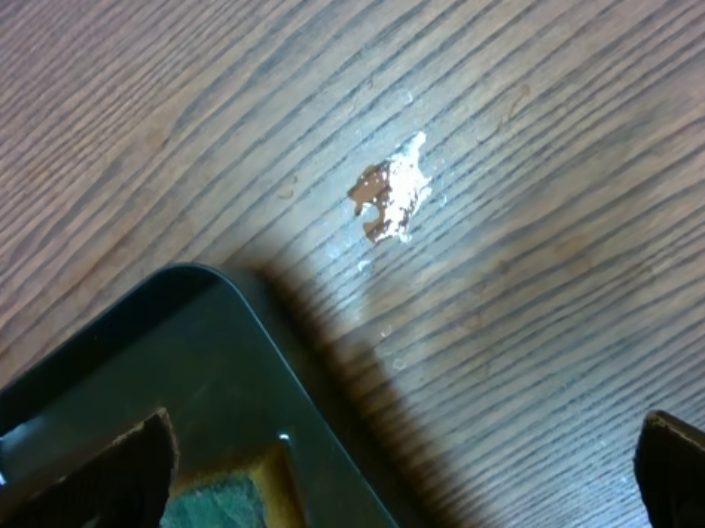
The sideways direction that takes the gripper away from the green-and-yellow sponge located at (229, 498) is right.
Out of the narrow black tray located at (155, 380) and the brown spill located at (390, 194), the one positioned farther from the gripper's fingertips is the narrow black tray.
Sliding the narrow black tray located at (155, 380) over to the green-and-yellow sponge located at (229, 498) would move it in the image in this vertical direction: down.
